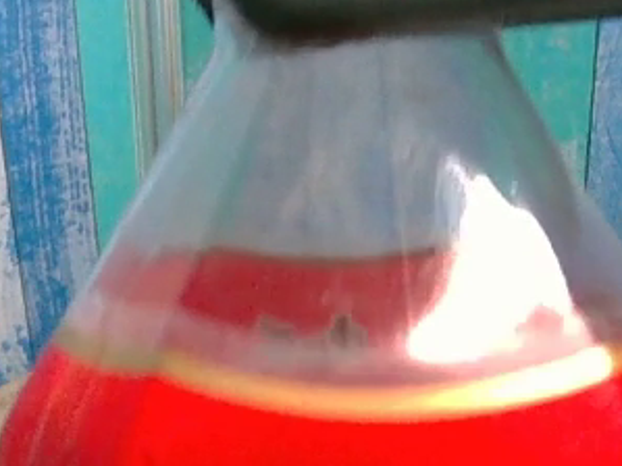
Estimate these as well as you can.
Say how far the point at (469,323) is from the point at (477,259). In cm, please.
0.5
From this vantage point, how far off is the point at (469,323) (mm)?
61
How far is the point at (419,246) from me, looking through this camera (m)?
0.062
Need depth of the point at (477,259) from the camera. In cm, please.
6.2
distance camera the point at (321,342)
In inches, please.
2.4
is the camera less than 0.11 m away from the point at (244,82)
Yep
